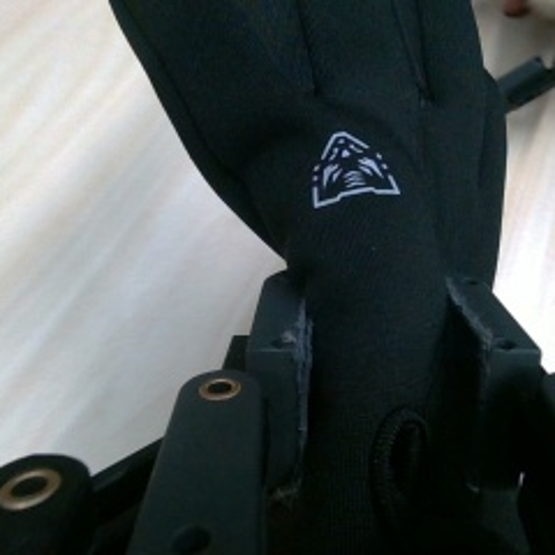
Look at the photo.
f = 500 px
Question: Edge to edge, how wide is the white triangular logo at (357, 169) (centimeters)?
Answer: 1.5 cm

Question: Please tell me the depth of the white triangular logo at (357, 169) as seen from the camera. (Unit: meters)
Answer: 0.098 m

